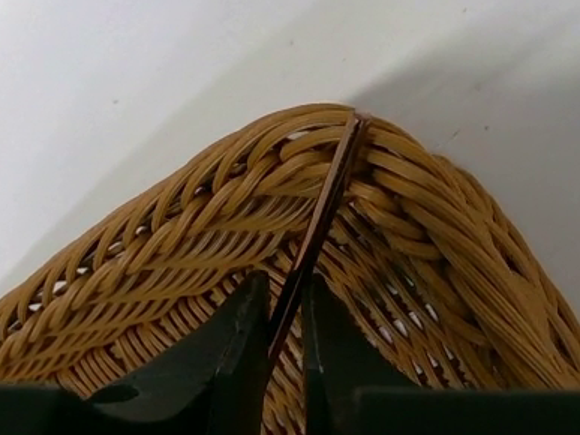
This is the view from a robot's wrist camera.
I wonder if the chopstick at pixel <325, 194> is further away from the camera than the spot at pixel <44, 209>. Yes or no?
No
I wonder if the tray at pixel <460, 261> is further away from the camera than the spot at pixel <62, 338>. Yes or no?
No
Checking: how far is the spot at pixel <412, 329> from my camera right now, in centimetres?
16.6
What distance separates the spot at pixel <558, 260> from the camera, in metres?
0.156
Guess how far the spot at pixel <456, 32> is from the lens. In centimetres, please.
16.3
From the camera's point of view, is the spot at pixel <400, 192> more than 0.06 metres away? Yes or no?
Yes
